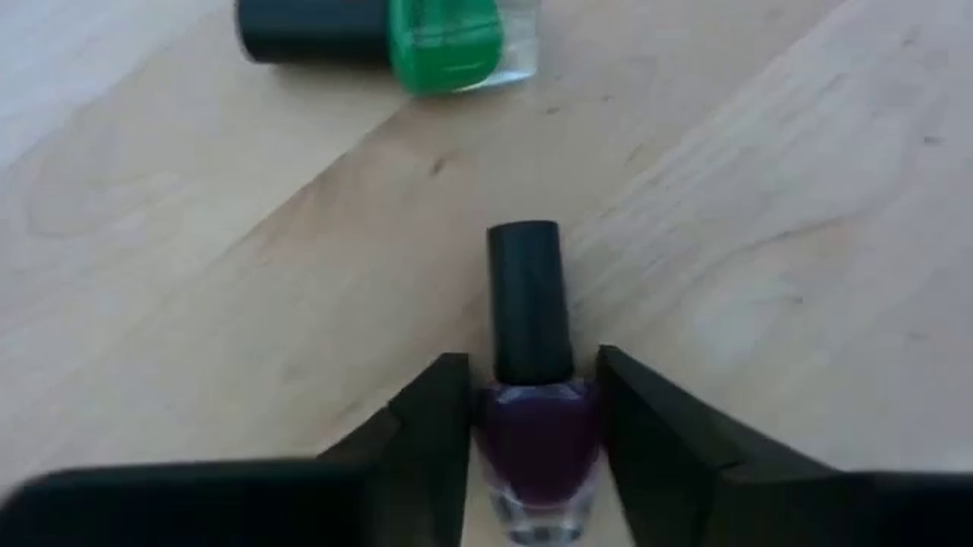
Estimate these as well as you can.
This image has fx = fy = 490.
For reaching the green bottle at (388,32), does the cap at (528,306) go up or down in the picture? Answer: Up
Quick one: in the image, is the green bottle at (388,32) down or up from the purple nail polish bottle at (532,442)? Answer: Up
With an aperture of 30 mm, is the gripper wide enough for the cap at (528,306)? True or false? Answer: True
